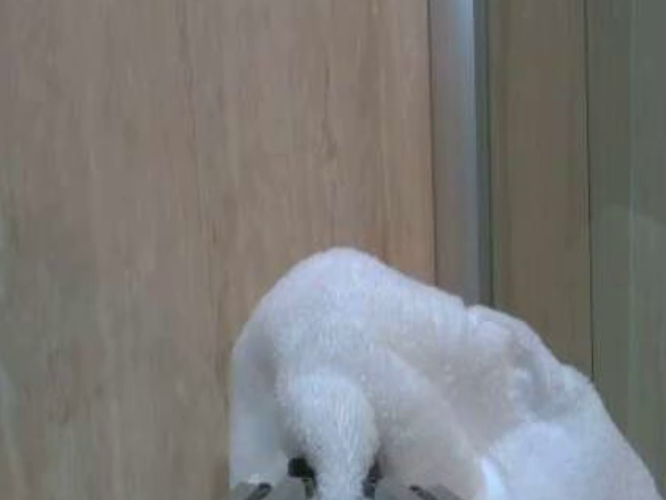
Measured from the camera, the towel at (426, 409) is 7.9 inches away.
The distance from the camera to pixel (78, 51) is 9.1 inches.
The camera's distance to pixel (502, 367) comes out to 8.7 inches.
Pixel (438, 133) lies at roughly 18.5 inches from the camera.
Measured point to point, the towel at (426, 409) and pixel (438, 133) are 11.8 inches apart.
The camera is separated from pixel (200, 320) by 11.1 inches.
Looking through the camera, pixel (586, 135) is about 16.8 inches away.
